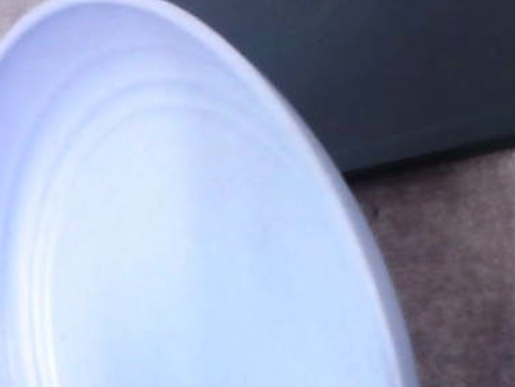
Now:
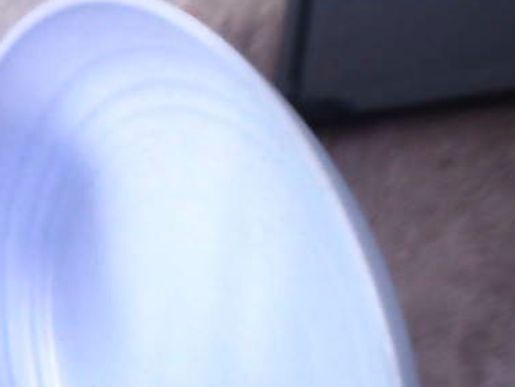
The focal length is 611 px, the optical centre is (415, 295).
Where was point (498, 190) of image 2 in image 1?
hidden
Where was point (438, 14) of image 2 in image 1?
hidden
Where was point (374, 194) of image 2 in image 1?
hidden
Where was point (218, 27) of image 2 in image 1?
hidden
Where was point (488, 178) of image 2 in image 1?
hidden
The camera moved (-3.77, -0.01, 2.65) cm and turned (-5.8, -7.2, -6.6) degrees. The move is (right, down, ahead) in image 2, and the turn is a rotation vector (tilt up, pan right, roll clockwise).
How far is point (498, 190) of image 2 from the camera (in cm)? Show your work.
Same point in image 1: hidden, so can't triangulate
Estimated depth ≈ 22.9 cm
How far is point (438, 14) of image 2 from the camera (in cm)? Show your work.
Same point in image 1: hidden, so can't triangulate
Estimated depth ≈ 25.4 cm
